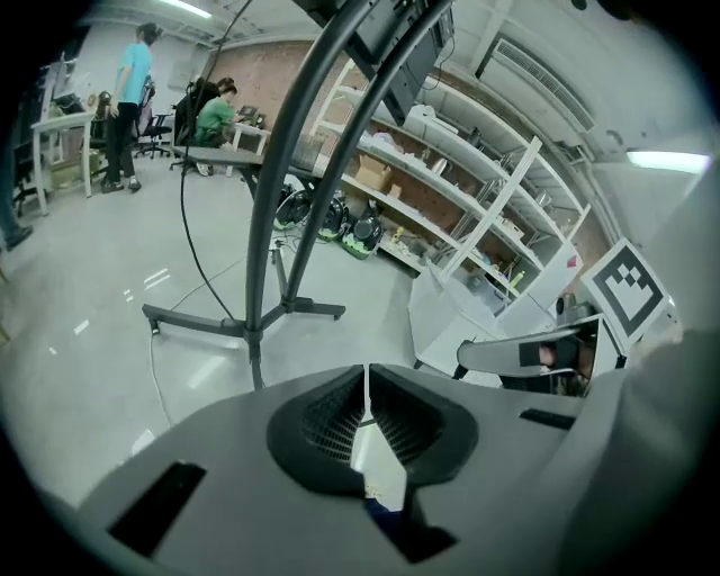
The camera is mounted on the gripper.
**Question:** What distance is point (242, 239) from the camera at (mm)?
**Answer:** 1037 millimeters from the camera.

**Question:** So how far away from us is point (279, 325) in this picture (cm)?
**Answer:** It's 72 centimeters away.

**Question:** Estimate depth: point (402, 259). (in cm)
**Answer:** Roughly 181 centimeters from the viewpoint.

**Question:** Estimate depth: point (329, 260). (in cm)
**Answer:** Its depth is about 137 centimeters.

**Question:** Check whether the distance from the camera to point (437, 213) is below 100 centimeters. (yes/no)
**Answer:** No.

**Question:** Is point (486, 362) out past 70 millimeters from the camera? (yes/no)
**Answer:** Yes.

